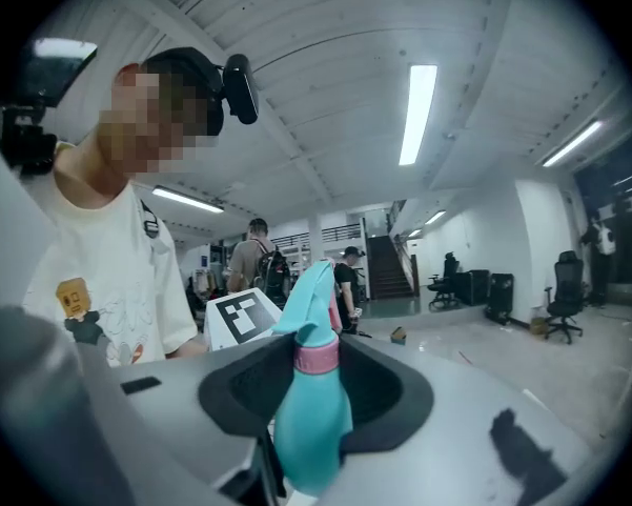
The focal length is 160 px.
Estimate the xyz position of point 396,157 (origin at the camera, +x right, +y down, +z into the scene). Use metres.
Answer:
(1.236, -1.485, 2.104)

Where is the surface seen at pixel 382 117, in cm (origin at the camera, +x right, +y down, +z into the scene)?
(74.1, -154.6, 142.6)

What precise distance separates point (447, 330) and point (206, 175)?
4.872 meters

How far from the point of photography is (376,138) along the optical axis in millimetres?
1726

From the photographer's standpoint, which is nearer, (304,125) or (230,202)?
(304,125)

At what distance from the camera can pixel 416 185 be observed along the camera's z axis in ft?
9.192

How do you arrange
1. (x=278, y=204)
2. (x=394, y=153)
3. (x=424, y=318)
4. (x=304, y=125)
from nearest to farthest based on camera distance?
(x=304, y=125) → (x=394, y=153) → (x=424, y=318) → (x=278, y=204)

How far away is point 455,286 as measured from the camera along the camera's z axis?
2.901m

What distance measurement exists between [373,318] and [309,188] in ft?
9.636

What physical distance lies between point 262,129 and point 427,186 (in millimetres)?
2963

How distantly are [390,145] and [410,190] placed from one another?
1.363m

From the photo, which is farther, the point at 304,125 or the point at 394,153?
the point at 394,153

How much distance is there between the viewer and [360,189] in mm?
3116

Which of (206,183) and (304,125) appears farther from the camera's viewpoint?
(206,183)

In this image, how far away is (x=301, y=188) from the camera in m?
2.951

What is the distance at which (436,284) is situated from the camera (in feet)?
10.596

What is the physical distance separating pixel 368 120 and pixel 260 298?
2.155m

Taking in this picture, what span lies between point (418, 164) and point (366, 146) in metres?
1.052

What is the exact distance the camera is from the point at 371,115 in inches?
55.55

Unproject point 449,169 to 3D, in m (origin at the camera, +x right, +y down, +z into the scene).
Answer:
(2.318, -1.479, 2.127)

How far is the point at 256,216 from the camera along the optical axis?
4010 mm

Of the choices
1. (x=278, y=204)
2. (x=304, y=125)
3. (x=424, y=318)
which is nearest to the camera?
(x=304, y=125)

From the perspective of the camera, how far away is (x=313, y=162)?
7.347 ft
